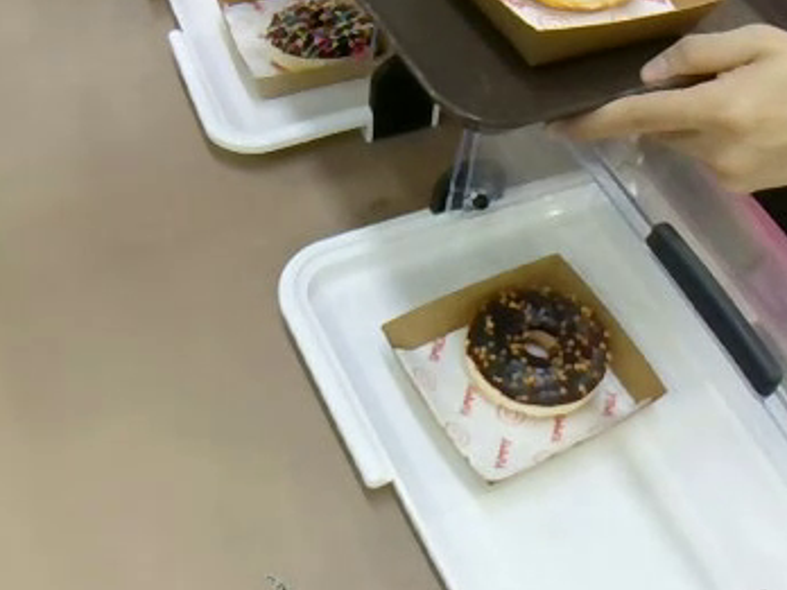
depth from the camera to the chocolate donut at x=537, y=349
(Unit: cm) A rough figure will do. 53cm
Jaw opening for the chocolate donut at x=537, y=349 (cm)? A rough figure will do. 9cm
